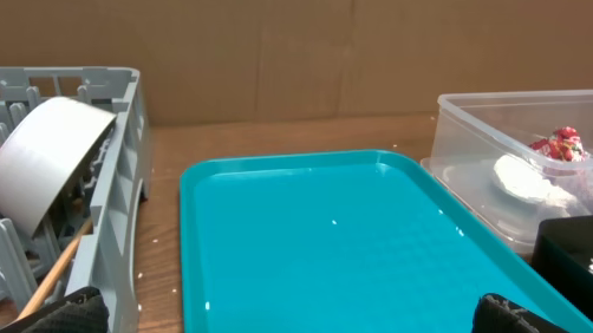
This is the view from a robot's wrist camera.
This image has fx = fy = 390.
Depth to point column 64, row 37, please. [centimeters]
Around 50.1 centimeters.
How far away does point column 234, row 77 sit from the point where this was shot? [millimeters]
589 millimeters, roughly.
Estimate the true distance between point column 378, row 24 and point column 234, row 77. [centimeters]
That's roughly 24.4 centimeters.
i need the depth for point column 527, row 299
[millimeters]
That's 333 millimeters.
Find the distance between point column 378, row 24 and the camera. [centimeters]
About 61.4 centimeters from the camera.
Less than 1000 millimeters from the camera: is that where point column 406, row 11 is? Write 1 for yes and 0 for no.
1
